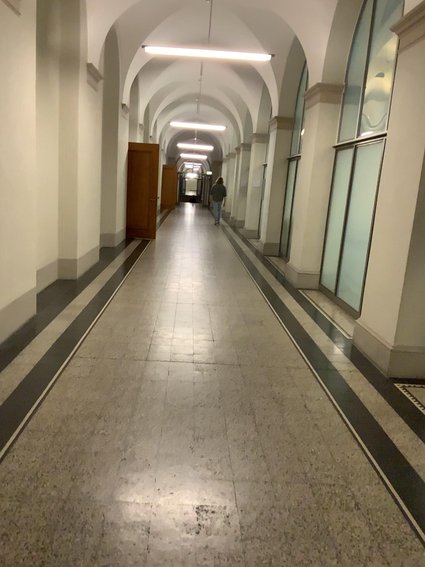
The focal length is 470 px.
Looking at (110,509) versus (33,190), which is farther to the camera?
(33,190)

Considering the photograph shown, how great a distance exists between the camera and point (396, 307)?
3877 mm

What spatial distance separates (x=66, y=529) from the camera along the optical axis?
2025 millimetres

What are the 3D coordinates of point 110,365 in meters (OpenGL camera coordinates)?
(-0.83, -0.67, -3.80)

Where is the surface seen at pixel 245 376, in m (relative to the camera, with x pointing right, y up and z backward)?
(0.26, -0.76, -3.80)

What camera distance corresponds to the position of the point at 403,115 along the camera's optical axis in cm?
414

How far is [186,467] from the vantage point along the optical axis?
8.30 ft

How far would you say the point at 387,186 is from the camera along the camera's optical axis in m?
4.34

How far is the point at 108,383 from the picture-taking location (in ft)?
11.4

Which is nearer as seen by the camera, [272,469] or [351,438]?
[272,469]

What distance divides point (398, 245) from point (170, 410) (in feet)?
7.97

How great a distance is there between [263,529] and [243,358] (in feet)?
6.91

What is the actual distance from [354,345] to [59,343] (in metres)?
2.85

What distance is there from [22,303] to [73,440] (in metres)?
2.29

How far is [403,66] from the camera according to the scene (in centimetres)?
416

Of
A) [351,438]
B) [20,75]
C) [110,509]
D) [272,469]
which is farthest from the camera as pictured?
[20,75]

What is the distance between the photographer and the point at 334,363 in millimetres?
4234

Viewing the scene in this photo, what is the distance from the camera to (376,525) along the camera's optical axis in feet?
7.19

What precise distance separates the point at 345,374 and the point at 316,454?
1.38 metres

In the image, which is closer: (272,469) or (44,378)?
(272,469)

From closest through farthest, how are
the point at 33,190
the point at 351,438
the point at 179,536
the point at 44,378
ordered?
the point at 179,536 < the point at 351,438 < the point at 44,378 < the point at 33,190

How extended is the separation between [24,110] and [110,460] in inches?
120

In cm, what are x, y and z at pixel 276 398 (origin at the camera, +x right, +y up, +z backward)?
(46, -85, -344)
